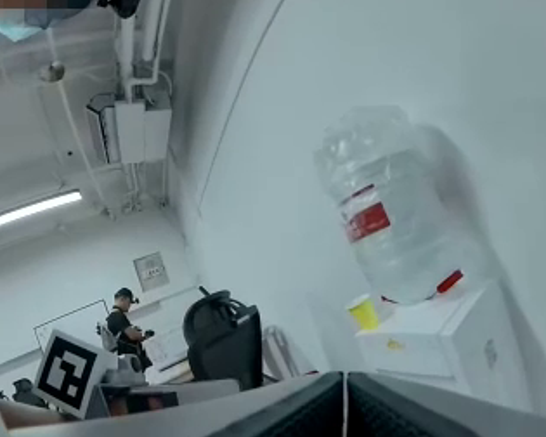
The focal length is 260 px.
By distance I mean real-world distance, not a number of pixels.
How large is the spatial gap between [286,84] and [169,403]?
3.918 feet

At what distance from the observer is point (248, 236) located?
1.94 m

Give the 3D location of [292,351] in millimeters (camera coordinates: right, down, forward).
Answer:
(108, 1003, 1849)

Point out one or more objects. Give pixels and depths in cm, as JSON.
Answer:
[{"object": "dispenser", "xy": [455, 340], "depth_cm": 35.4}]

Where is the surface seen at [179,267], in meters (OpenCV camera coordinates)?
(-1.619, 0.817, 4.521)

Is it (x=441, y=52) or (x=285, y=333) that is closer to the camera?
(x=441, y=52)

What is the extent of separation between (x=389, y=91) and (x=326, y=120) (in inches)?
11.74

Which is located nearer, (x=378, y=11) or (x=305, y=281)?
(x=378, y=11)

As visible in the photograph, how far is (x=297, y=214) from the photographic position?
1.28 meters

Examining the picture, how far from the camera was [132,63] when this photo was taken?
1.78 metres

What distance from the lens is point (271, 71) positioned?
3.945ft

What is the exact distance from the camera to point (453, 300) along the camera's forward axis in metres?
0.45

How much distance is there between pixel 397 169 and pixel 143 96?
249.5 cm

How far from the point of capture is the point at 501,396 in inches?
14.08

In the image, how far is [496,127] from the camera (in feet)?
1.41

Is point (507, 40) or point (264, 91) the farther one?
point (264, 91)

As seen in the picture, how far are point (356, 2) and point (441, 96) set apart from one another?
17.74 inches

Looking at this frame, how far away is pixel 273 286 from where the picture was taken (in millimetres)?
1798
